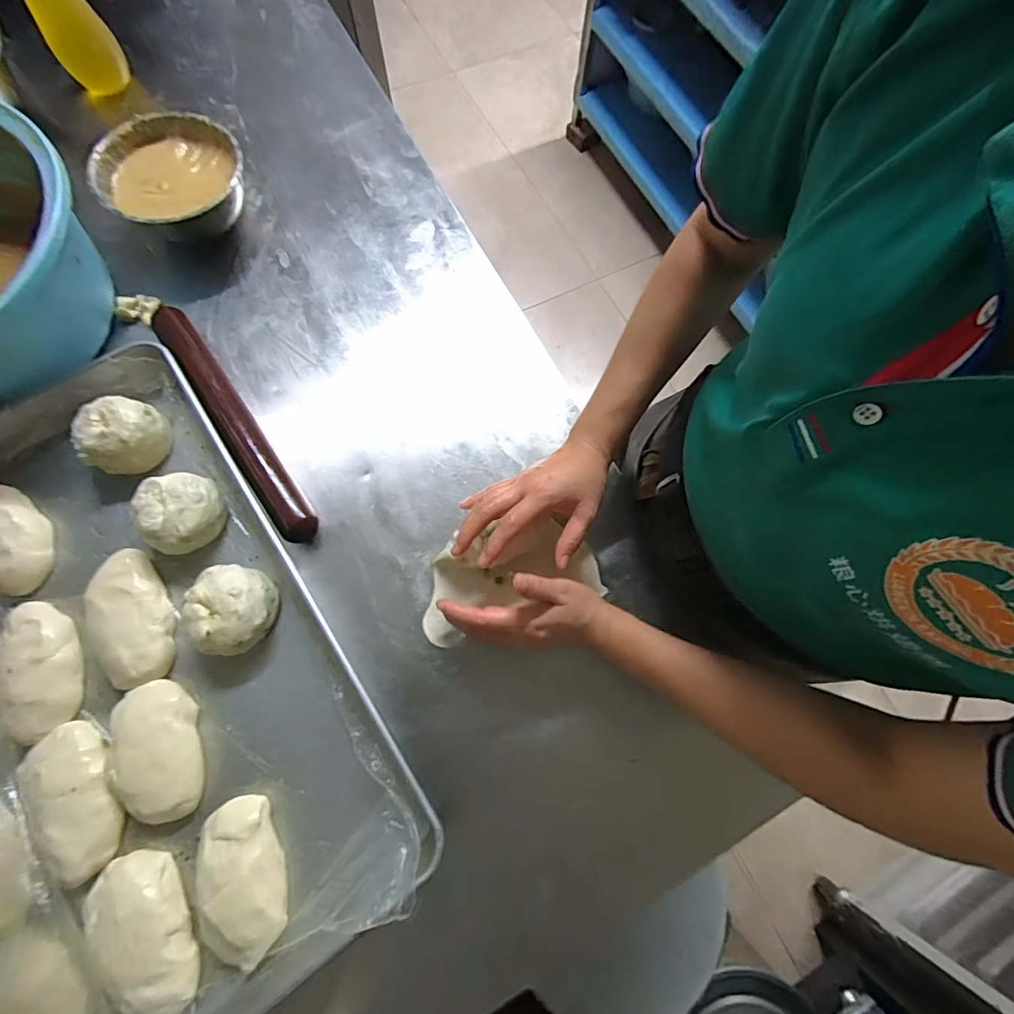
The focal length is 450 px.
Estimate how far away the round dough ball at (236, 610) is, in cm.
43.4
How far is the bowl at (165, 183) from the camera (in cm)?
57.2
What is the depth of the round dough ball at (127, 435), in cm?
48.1
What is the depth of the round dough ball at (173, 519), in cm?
45.9
